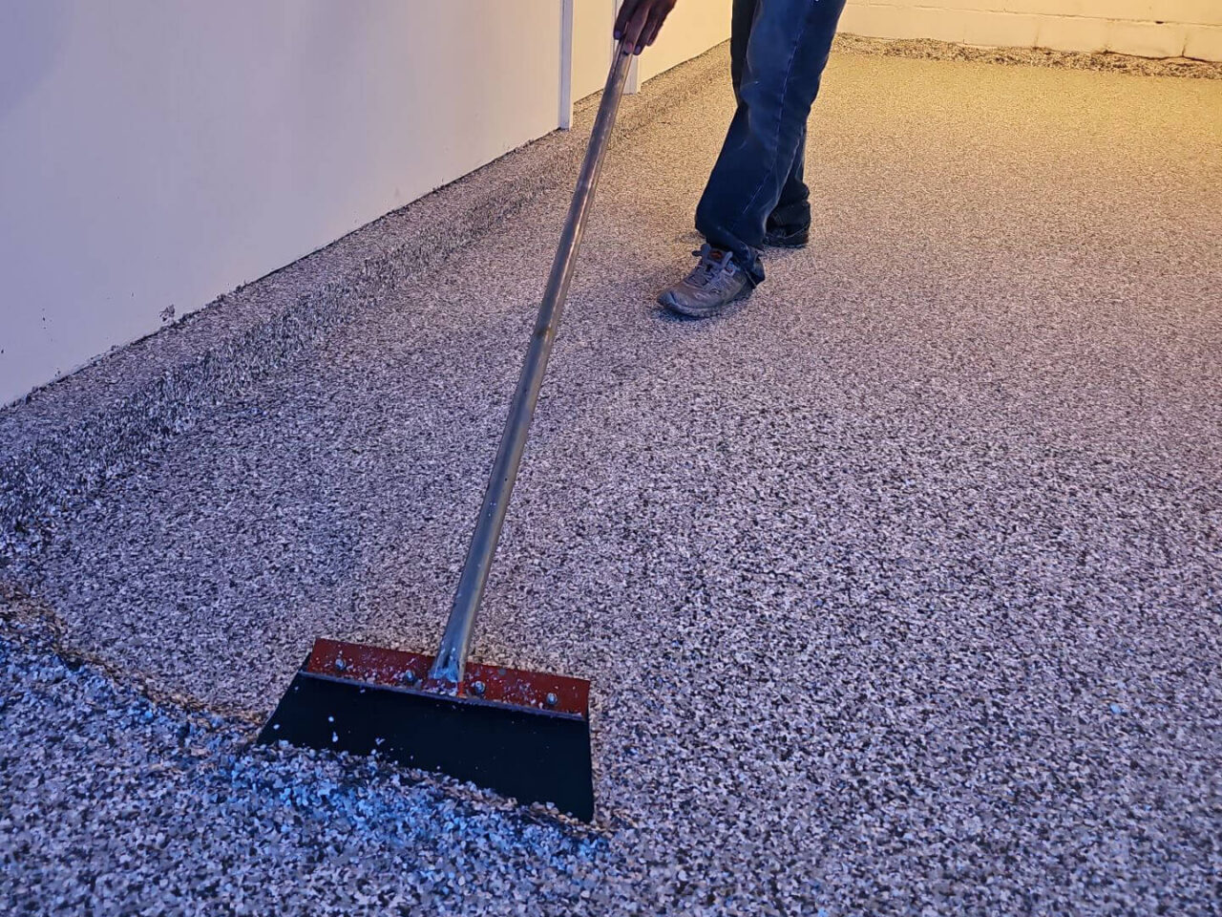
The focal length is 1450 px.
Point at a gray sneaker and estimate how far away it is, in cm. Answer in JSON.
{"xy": [707, 285], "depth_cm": 352.7}
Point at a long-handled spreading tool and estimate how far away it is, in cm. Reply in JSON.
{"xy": [443, 686], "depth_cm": 214.2}
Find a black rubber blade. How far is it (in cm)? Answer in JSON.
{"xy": [445, 732], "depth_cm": 210.9}
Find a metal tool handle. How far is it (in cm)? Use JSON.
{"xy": [527, 394], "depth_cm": 238.1}
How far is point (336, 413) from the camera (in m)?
2.93
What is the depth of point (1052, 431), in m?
3.04
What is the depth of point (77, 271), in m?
2.69
